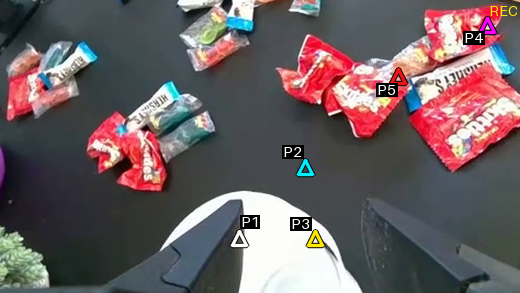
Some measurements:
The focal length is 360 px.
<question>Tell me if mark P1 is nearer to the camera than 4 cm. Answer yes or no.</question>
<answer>No.</answer>
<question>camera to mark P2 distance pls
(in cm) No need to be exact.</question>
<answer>About 36 cm.</answer>
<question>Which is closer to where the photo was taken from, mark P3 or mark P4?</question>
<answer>Mark P3.</answer>
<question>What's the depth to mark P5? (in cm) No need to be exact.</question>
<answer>About 35 cm.</answer>
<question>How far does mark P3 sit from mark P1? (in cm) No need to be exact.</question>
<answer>About 16 cm.</answer>
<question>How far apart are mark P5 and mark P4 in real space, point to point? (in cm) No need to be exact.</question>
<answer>About 9 cm.</answer>
